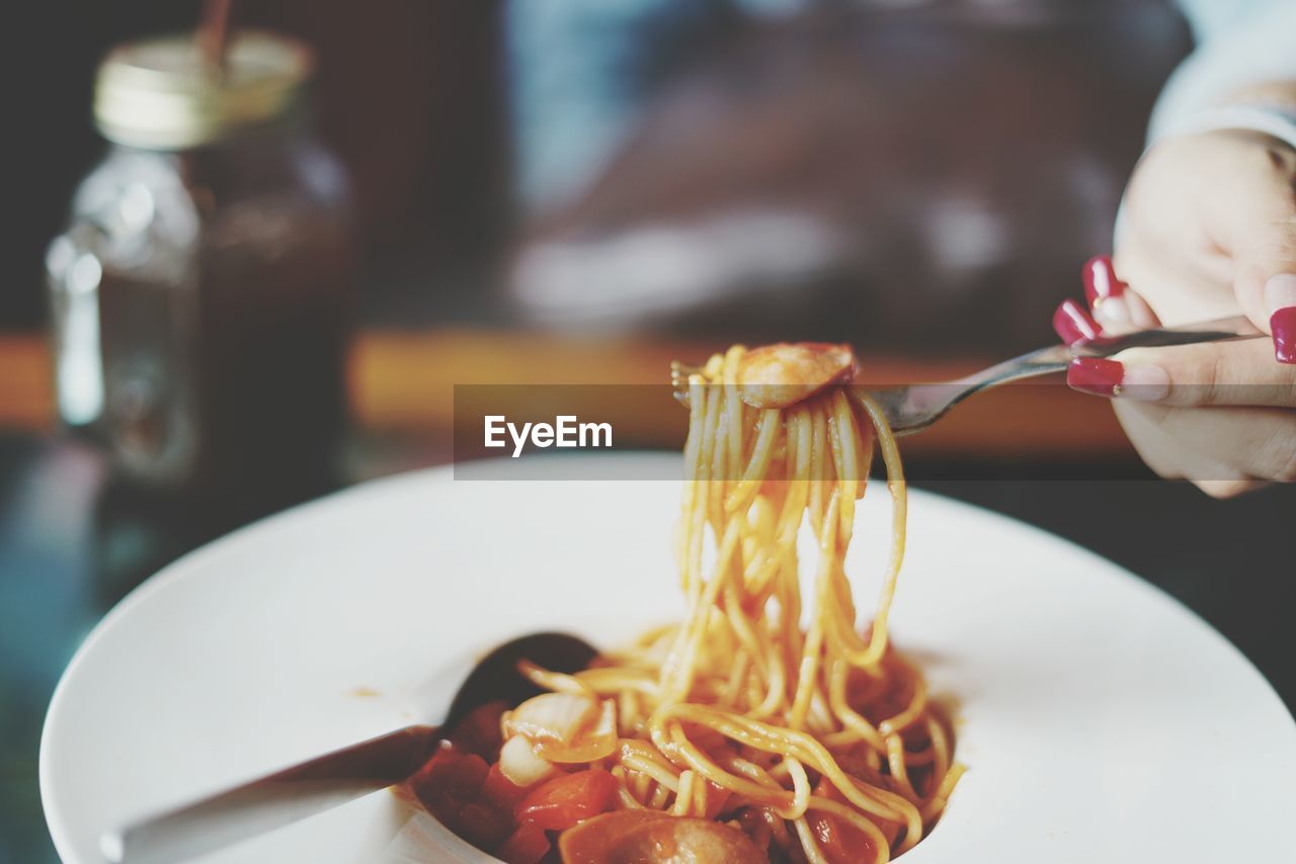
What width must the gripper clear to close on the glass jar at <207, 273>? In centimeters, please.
Something like 9.5 centimeters.
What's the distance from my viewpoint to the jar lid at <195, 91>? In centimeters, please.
I'd estimate 59.5 centimeters.
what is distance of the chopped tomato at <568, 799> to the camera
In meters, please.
Roughly 0.503 meters.
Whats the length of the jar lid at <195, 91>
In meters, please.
close to 0.067 meters
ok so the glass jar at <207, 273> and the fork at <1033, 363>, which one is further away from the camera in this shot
Probably the glass jar.
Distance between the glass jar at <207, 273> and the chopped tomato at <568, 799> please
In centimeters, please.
Best guess: 21.3 centimeters.
